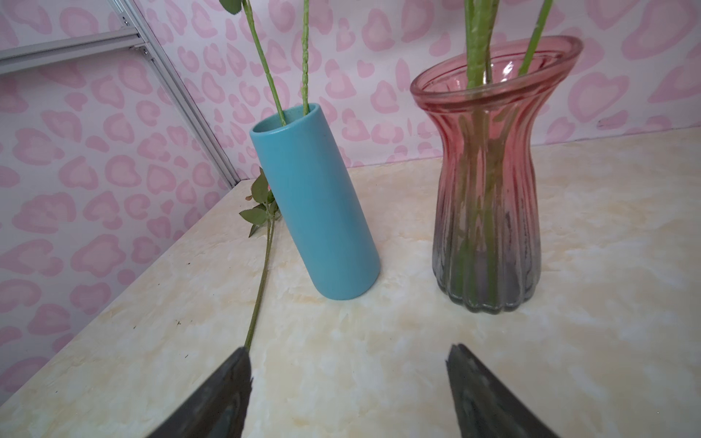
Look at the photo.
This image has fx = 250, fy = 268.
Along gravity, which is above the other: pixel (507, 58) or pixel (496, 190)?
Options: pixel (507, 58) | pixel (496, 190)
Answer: pixel (507, 58)
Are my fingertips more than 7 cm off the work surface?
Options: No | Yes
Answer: Yes
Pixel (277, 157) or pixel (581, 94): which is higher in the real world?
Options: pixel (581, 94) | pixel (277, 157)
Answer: pixel (277, 157)
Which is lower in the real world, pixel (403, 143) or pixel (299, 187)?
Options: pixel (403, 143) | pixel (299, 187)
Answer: pixel (403, 143)
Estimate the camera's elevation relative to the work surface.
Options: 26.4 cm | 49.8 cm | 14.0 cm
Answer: 26.4 cm
